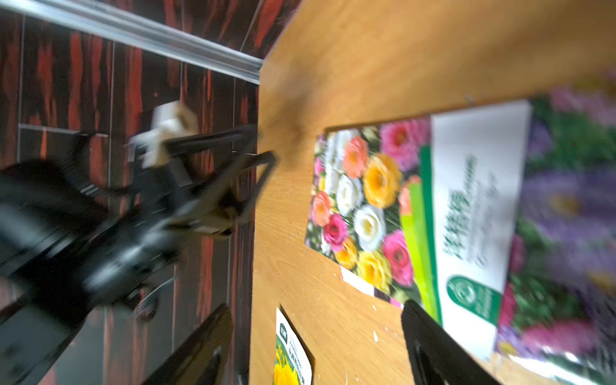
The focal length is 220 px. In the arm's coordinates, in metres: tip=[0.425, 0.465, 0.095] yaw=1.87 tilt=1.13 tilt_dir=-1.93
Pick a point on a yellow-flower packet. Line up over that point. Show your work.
Yellow-flower packet: pixel (289, 353)
Going straight down, the gripper lands at: (427, 285)
Error right in the picture ~ -0.211 m
Error up in the picture ~ -0.137 m
Picture right, in the arm's axes = (cos(yaw), sin(yaw)) = (cos(1.87), sin(1.87)) = (-0.295, 0.956)
Picture up, in the arm's axes = (-sin(yaw), cos(yaw)) = (-0.956, -0.295)
Move = error right * picture right + error up * picture up = -0.211 * (-0.295, 0.956) + (-0.137) * (-0.956, -0.295) = (0.193, -0.161) m
Goal = tip + move = (0.425, 0.465) + (0.193, -0.161) = (0.618, 0.304) m
Distance to move = sqrt(0.193**2 + (-0.161)**2) = 0.251 m
Already lined up (within 0.02 m)? 0.251 >= 0.02, so no
